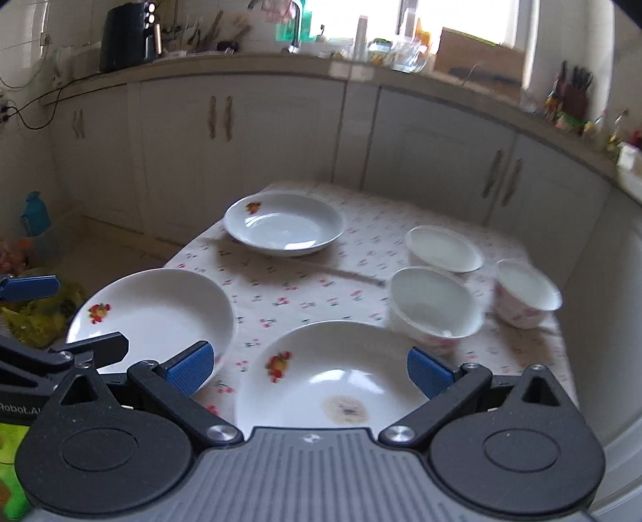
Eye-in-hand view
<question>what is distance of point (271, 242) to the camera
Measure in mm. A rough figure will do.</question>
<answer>approx. 433 millimetres</answer>
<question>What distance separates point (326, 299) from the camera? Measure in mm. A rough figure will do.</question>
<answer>approx. 350 millimetres</answer>
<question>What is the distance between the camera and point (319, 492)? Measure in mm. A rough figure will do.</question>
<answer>approx. 41 millimetres</answer>
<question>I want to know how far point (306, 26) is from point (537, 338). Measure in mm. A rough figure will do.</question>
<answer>approx. 1337 millimetres</answer>
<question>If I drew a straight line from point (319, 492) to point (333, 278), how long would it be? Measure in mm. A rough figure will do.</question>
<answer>approx. 343 millimetres</answer>
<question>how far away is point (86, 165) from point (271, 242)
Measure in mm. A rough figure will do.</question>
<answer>approx. 1284 millimetres</answer>
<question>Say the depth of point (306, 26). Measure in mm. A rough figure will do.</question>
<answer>approx. 999 millimetres</answer>
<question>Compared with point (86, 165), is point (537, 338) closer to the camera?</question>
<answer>yes</answer>
